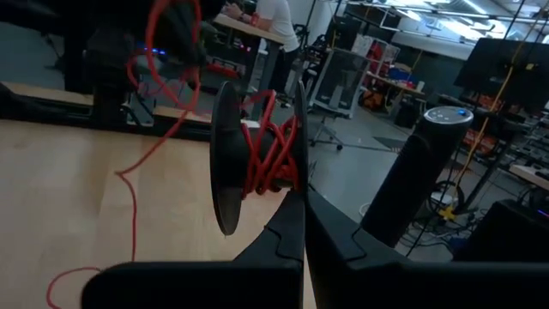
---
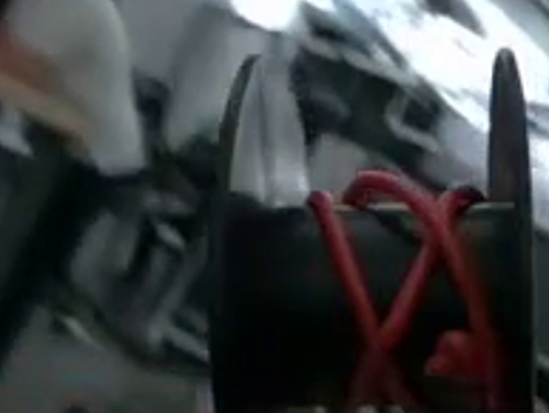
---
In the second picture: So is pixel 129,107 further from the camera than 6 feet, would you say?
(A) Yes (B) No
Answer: (A)
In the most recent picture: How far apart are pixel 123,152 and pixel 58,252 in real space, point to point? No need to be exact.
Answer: 1 foot
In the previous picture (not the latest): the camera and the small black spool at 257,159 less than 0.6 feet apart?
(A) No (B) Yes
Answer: (B)
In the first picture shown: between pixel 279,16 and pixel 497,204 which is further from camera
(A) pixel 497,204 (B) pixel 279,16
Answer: (B)
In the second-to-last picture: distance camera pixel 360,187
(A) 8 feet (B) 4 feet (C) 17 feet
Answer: (A)
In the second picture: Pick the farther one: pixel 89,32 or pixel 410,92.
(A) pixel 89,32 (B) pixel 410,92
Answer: (B)
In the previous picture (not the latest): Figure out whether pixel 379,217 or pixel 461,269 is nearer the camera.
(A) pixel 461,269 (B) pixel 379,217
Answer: (A)
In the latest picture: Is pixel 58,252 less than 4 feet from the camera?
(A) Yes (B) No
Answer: (B)
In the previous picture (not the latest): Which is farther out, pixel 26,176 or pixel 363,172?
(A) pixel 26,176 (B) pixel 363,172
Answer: (B)
